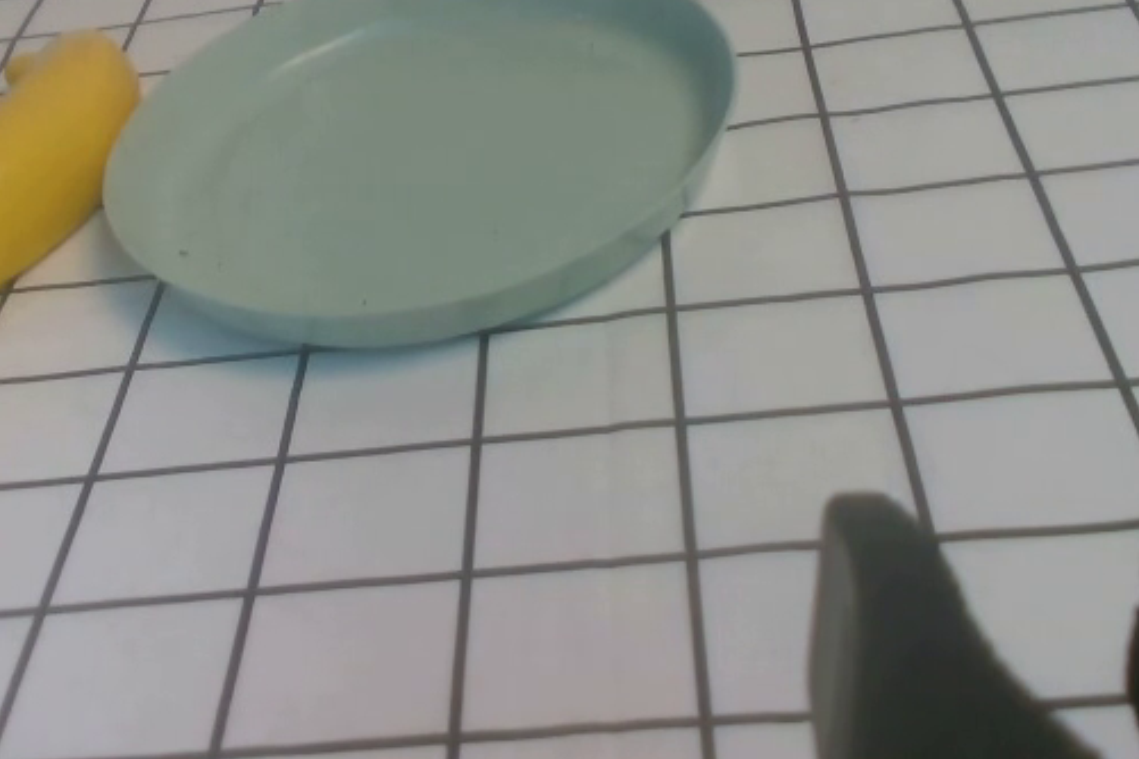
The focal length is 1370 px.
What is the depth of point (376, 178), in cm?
42.8
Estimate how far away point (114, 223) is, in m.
0.403
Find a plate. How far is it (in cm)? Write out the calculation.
Pixel: (426, 151)
Opposite edges: (114, 229), (733, 75)
Span in the image = √((733 - 114)² + (229 - 75)²) = 638 px
True span ≈ 18.9 cm
Depth = focal length × true span / span in the image = 1370 × 18.9 / 638 = 40.6 cm
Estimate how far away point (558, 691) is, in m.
0.278
